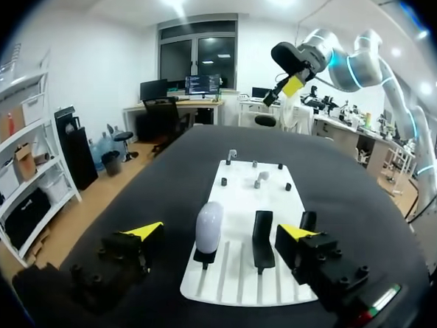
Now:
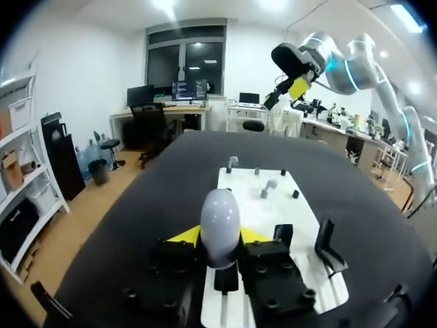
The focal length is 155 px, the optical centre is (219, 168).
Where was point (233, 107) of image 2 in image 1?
[245, 101]
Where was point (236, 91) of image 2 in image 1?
[249, 85]
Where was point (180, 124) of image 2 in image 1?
[193, 118]
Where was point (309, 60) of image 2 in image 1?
[306, 58]
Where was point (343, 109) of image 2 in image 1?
[355, 107]
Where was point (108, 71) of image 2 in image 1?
[121, 65]
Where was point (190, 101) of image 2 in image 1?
[203, 95]
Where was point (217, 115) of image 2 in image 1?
[229, 109]
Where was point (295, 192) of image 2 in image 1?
[288, 184]
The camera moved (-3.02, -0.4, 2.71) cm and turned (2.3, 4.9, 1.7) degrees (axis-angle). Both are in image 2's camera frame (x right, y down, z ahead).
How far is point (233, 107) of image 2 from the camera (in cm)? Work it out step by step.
In image 1: (245, 101)
Lens distortion: too large to triangulate
Depth by eye ≈ 211.0 cm
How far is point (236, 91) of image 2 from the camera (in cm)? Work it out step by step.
In image 1: (249, 85)
Lens distortion: too large to triangulate
Depth by eye ≈ 251.5 cm
